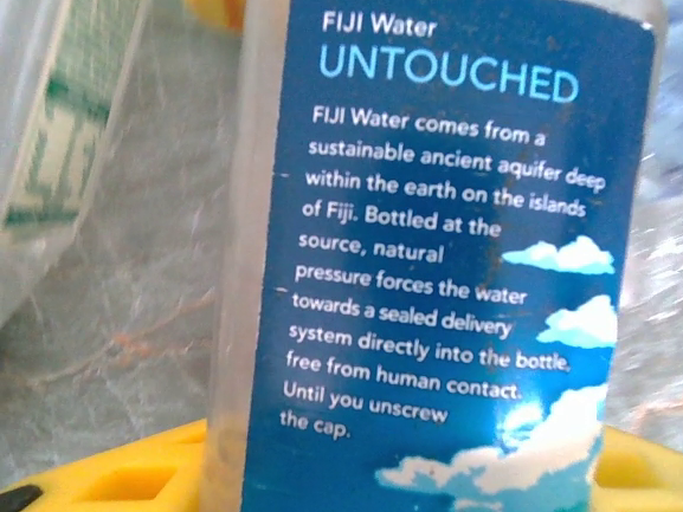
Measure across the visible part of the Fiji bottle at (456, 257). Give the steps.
True size ≈ 4.3 cm
Edges: (231, 236), (622, 273)
Size in pixels = √((622 - 231)² + (273 - 236)²) = 393 px
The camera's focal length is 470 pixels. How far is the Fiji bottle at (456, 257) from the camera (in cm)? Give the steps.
Distance from the camera = focal length × true size / size in pixels = 470 × 4.3 / 393 = 5.1 cm
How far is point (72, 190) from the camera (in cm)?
10.4
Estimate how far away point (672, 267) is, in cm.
16.7
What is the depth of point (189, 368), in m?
0.13
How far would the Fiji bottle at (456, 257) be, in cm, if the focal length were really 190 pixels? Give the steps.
Distance from the camera = focal length × true size / size in pixels = 190 × 4.3 / 393 = 2.1 cm
